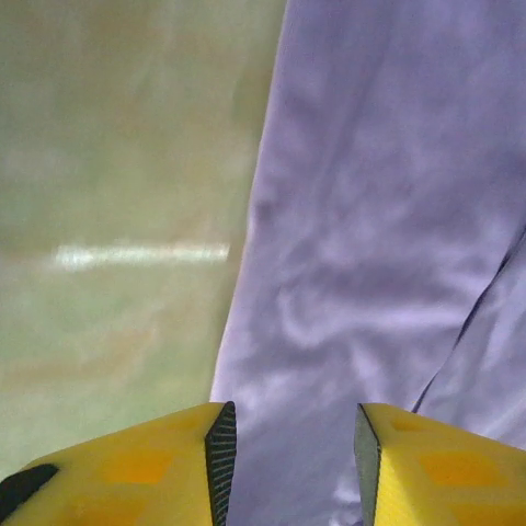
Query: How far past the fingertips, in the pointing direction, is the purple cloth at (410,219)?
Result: 3.2 inches
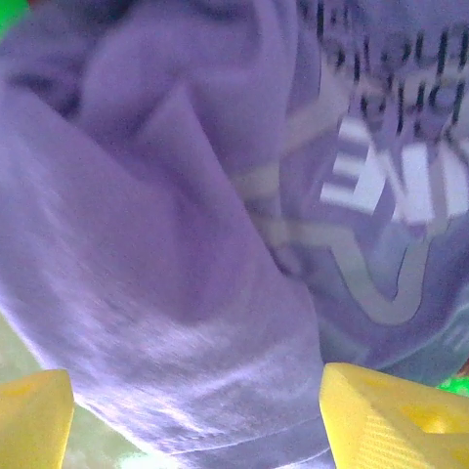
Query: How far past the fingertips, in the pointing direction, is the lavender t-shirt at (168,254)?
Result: 1.2 inches
